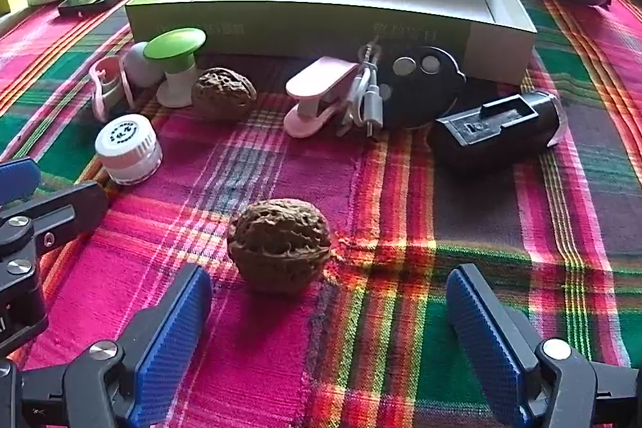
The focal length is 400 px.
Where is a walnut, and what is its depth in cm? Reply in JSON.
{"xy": [280, 240], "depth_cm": 11.1}
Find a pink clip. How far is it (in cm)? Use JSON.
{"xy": [322, 80], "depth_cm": 16.7}
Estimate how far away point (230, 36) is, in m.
0.216
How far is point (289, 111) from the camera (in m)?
0.191
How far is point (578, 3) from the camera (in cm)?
31.2
